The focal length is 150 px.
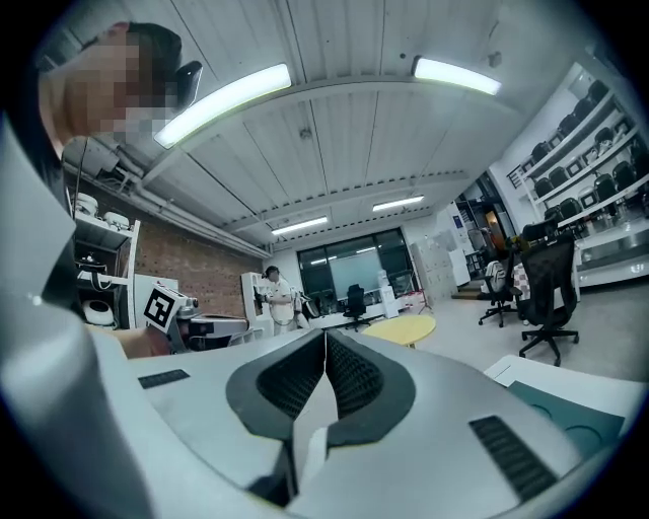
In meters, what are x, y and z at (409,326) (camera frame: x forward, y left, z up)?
(1.023, -0.629, -0.562)

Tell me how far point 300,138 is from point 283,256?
3749mm

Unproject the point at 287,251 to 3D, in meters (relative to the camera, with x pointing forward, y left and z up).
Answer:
(4.882, 1.271, 0.050)

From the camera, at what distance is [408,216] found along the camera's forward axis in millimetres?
4615

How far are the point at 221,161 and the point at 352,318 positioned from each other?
14.120ft

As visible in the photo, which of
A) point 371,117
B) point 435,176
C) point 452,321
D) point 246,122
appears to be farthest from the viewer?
point 435,176

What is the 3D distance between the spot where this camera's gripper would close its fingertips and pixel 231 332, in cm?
22.0

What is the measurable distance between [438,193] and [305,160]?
12.183 feet

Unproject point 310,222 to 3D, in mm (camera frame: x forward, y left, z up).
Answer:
(3127, 328, 642)

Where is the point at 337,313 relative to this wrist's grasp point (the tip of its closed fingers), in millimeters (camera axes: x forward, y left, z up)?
(3922, -296, -1603)

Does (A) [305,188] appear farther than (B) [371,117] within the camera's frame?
Yes

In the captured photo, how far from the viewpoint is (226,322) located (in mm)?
230

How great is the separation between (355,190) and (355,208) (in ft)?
3.025

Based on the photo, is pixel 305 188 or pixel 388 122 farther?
pixel 305 188

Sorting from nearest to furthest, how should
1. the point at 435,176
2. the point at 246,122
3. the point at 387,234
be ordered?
1. the point at 246,122
2. the point at 435,176
3. the point at 387,234

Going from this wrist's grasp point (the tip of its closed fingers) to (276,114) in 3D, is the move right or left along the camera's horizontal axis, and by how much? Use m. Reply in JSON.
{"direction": "left", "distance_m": 0.520}

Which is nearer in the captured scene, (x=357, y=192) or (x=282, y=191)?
(x=282, y=191)

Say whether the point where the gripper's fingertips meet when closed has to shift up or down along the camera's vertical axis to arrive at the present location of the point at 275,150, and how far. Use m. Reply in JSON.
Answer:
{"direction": "up", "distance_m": 1.378}

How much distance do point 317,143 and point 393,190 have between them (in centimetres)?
181.3

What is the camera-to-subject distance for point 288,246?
4864mm

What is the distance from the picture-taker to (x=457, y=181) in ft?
8.998

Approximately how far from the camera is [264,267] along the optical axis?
15.874 feet

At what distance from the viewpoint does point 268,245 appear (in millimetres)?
4701

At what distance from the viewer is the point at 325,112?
1330mm

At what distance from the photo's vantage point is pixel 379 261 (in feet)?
15.499

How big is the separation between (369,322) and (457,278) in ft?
9.400

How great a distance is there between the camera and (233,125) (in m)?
1.052
